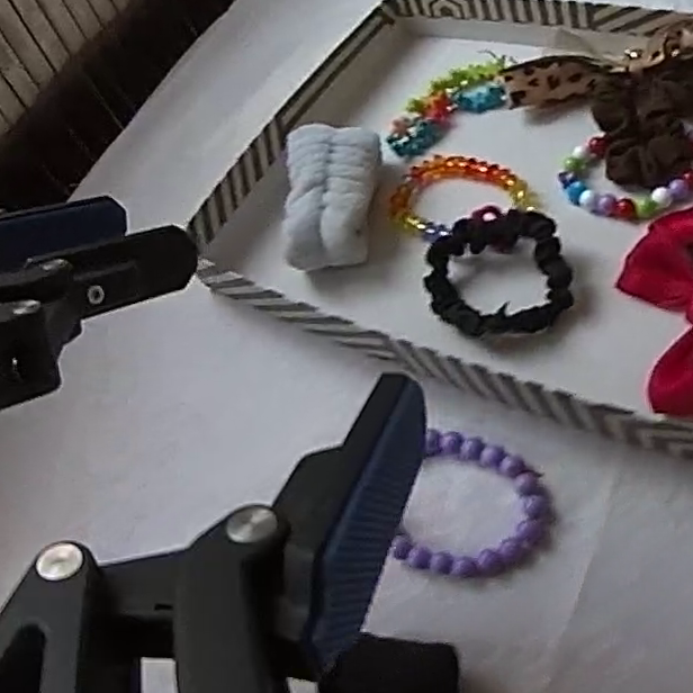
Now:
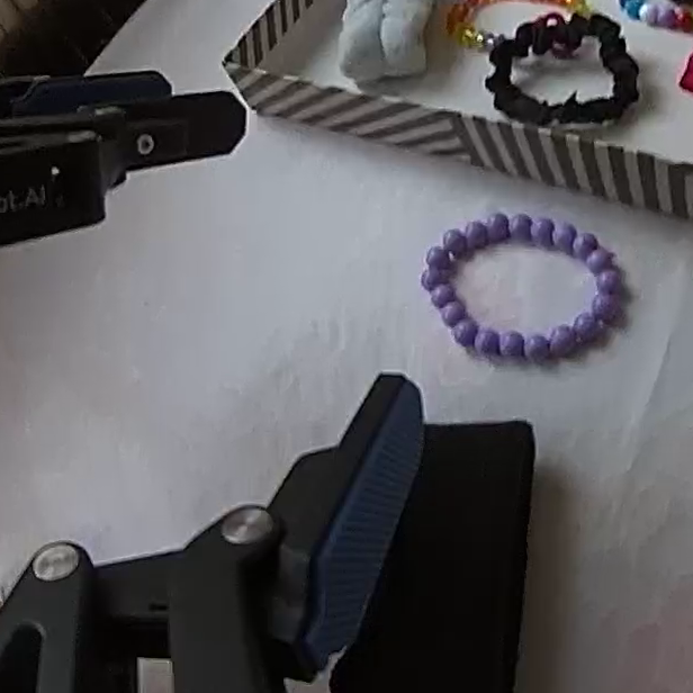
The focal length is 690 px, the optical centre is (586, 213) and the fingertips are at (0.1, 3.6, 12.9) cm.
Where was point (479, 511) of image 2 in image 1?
out of view
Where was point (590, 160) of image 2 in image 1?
[515, 389]
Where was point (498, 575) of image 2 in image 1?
out of view
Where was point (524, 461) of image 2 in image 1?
[450, 680]
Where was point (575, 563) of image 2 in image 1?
out of view
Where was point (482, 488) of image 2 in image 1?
out of view
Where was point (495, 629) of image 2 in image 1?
out of view
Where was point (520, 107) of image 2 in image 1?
[454, 314]
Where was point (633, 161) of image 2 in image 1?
[555, 397]
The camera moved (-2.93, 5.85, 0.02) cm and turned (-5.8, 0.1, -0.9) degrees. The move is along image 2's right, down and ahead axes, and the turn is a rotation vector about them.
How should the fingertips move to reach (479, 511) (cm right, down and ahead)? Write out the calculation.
Same point in image 1: out of view, so can't triangulate
Depth ≈ 18.4 cm
Right of the camera ≈ -3.1 cm
Down from the camera ≈ 8.6 cm
From the fingertips = (right, down, depth) - fingertips = (-3.1, 8.6, 18.4) - (0.1, 3.6, 12.9) = (-3.2, 5.0, 5.5) cm
Between the fingers? no
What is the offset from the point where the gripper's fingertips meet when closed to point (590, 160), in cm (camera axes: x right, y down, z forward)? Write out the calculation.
Same point in image 1: (515, 389)
Lens distortion: small
Corrected for the turn = (515, 389) rotated by (5.8, -0.1, 0.9) degrees = (513, 315)
Disparity in y = 315 - 160 = 155 px
Pixels from centre = 315 - 213 = 102 px
Depth = (focal length * move down - pixels from centre * move ahead) / disparity = (690 * 5.85 - 102 * 0.02) / 155 = (4036.5 - 2.04) / 155 = 4034.46 / 155 = 26.0 cm
Right of the camera = (x - centre x) * depth / focal length = (590 - 586) * 26.0 / 690 = 0.2 cm
Down from the camera = (y - centre y) * depth / focal length = (160 - 213) * 26.0 / 690 = -2.0 cm
From the fingertips = (right, down, depth) - fingertips = (0.2, -2.0, 26.0) - (0.1, 3.6, 12.9) = (0.1, -5.6, 13.1) cm
Between the fingers? no
